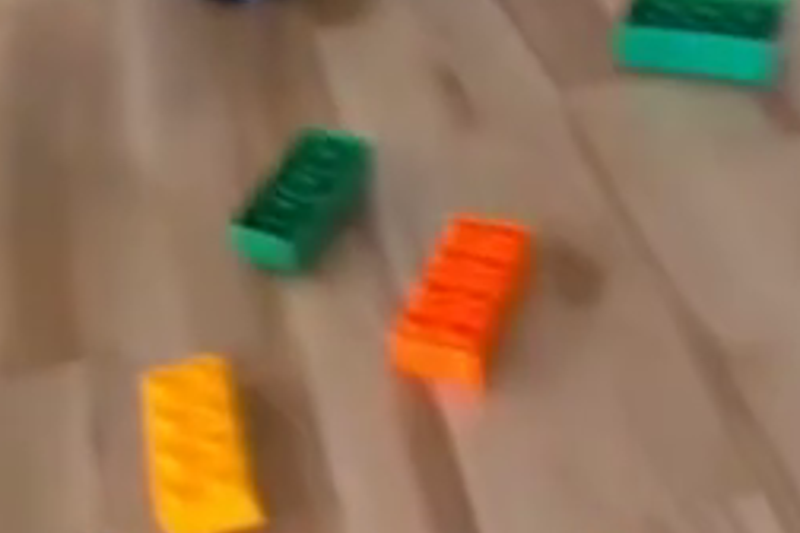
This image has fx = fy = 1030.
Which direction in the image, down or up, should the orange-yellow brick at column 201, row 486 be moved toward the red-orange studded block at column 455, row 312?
up
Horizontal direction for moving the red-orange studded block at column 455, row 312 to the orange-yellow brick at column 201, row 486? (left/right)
left
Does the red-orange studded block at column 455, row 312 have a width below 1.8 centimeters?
no
